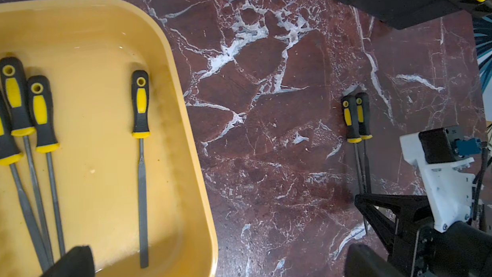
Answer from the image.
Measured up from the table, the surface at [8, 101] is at 0.6 inches.
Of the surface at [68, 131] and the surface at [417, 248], the surface at [417, 248] is higher.
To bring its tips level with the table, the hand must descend 7.4 inches.
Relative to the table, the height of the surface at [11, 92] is 0.7 inches.
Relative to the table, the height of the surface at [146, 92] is 0.7 inches.
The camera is 11.0 inches above the table.
